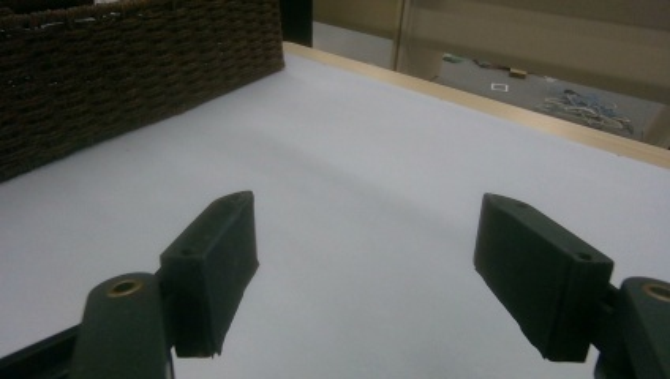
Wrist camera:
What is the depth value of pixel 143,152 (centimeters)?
33.9 centimeters, roughly.
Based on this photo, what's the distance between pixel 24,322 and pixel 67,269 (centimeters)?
They're about 3.8 centimeters apart.
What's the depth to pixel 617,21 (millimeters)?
Maybe 1196 millimeters.
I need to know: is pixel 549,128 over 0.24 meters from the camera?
Yep.
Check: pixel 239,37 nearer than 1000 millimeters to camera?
Yep.
